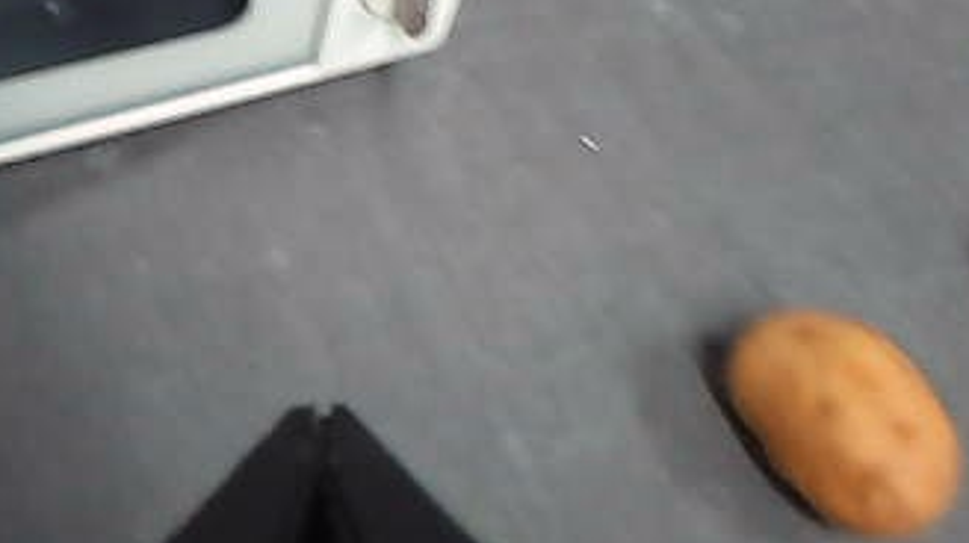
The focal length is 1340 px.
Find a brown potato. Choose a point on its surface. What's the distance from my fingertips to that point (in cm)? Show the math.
Where the fingertips would meet: at (328, 502), depth ≈ 12.3 cm
Brown potato: at (837, 402), depth ≈ 48.6 cm
Ahead = object depth - fingertip depth = 48.6 - 12.3 = 36.3 cm
Right of the fingertips ≈ 18.6 cm
Down from the fingertips ≈ 5.1 cm
Distance = sqrt(ahead^2 + right^2 + down^2) = sqrt(36.3^2 + 18.6^2 + 5.1^2) = 41.1 cm
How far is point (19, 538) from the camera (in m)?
0.468
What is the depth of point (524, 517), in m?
0.499
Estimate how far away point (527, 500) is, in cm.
50.3
